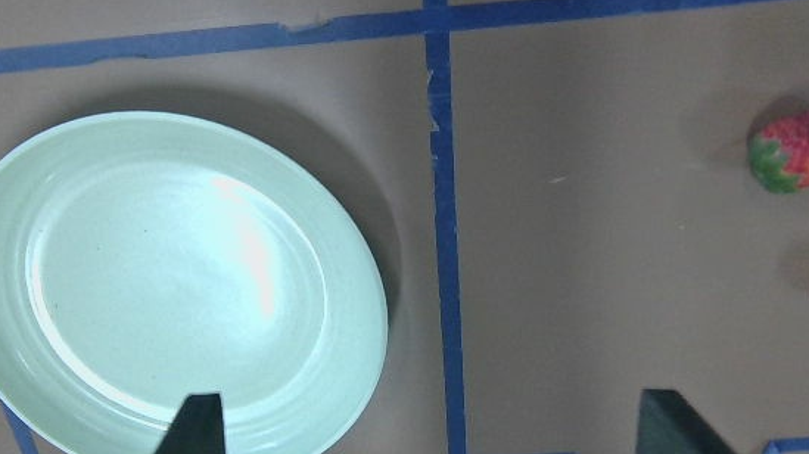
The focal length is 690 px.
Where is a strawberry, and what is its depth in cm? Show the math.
Position in the image: (792, 154)
Opposite edges: (787, 118), (807, 186)
Size in pixels = sqrt((807 - 787)^2 + (186 - 118)^2) = 71 px
True size: about 2.8 cm
Distance = focal length * true size / size in pixels = 690 * 2.8 / 71 = 27.2 cm
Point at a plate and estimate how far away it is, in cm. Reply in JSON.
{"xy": [148, 257], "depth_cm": 31.9}
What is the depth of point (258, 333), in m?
0.336
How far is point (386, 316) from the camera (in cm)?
30.9
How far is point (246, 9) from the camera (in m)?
0.275
